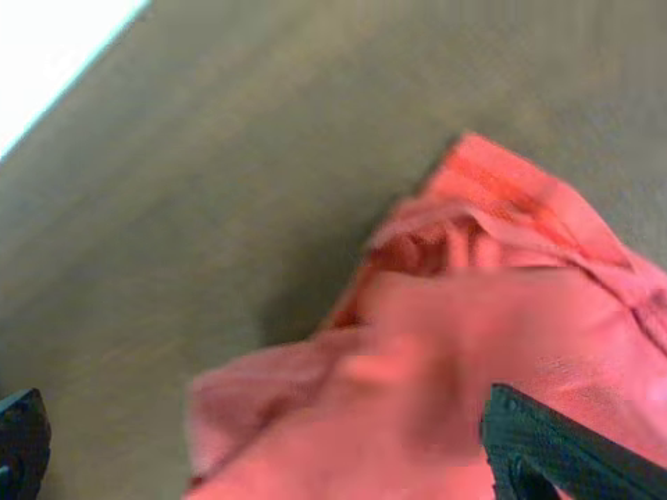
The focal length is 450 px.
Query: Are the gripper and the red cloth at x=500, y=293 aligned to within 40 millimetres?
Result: no
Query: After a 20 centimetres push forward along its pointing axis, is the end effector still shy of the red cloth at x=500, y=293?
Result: no
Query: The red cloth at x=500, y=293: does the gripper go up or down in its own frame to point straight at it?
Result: down
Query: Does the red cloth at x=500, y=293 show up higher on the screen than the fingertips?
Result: yes
